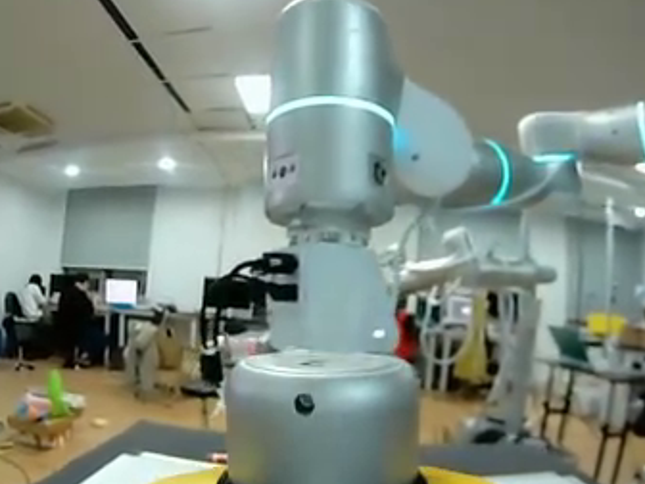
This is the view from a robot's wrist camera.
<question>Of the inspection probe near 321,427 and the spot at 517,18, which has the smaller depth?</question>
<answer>inspection probe near 321,427</answer>
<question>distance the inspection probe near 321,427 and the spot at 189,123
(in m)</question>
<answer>4.04</answer>
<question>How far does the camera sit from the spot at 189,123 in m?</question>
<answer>3.71</answer>
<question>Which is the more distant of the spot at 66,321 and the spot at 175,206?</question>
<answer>spot at 175,206</answer>
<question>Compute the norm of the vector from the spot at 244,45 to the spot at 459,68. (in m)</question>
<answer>1.49</answer>
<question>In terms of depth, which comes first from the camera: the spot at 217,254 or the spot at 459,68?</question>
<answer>spot at 459,68</answer>
